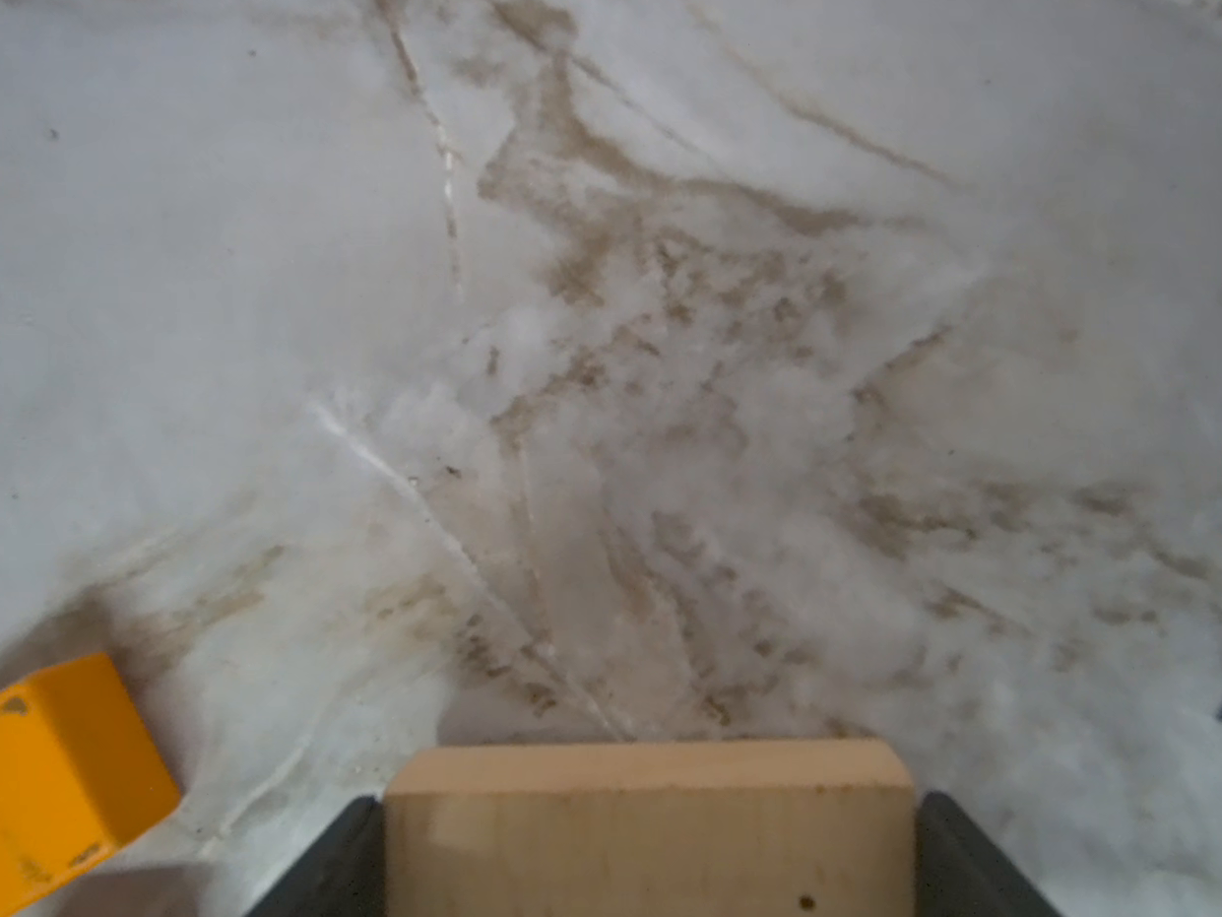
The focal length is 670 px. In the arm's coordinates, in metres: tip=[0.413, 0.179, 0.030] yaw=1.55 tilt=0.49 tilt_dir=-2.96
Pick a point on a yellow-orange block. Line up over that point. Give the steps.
Yellow-orange block: at (19, 796)
Going straight down, the gripper lands at: (643, 832)
Offset right in the image: about -0.094 m
Offset up in the image: about 0.002 m
Image right, in the arm's axes = (cos(yaw), sin(yaw)) = (cos(1.55), sin(1.55)) = (0.021, 1.000)
Image up, in the arm's axes = (-sin(yaw), cos(yaw)) = (-1.000, 0.021)
Move = offset right * image right + offset up * image up = -0.094 * (0.021, 1.000) + 0.002 * (-1.000, 0.021) = (-0.004, -0.094) m
Goal = tip + move = (0.413, 0.179) + (-0.004, -0.094) = (0.409, 0.085) m
Length of the move = sqrt((-0.004)^2 + (-0.094)^2) = 0.094 m
Lined up before moving (within 0.02 m)? 0.094 >= 0.02, so no
